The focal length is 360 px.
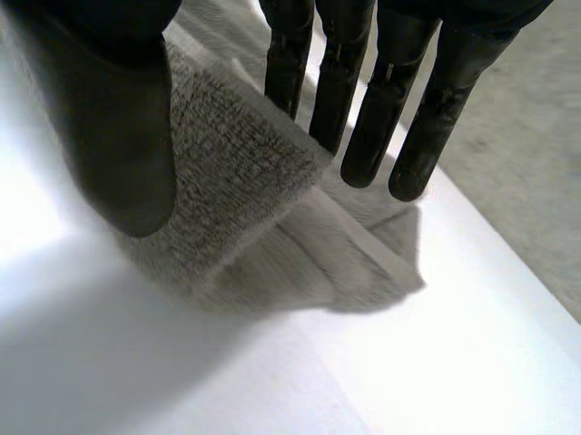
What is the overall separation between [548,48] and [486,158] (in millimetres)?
179

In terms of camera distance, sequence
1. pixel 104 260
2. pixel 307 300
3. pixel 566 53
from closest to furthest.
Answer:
pixel 104 260, pixel 307 300, pixel 566 53

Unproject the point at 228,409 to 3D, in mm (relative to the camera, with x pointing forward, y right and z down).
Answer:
(156, -26, 86)

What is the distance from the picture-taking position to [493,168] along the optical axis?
0.608 m

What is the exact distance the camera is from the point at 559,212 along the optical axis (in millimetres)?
569

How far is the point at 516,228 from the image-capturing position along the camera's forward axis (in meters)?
0.608

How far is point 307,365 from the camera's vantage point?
0.195m

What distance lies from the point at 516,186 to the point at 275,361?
0.579 meters

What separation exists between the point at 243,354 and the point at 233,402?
23 millimetres

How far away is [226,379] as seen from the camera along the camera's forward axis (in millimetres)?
164

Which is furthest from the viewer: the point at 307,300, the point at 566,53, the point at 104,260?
the point at 566,53

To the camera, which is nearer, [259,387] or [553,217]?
[259,387]

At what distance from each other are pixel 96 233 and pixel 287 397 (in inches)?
4.76

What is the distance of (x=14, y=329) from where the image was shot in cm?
12.9

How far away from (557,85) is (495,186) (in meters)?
0.173

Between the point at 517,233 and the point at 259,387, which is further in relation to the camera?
the point at 517,233

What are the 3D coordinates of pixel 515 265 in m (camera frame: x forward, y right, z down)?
(0.568, 0.365, 0.083)

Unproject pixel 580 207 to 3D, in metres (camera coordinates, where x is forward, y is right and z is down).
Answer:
(0.552, 0.457, -0.012)

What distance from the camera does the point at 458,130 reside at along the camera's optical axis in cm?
62.5

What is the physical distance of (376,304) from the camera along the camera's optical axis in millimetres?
264

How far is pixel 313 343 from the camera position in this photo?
207 mm

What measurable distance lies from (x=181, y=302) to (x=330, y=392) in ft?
0.315

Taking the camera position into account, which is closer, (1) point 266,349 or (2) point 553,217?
(1) point 266,349
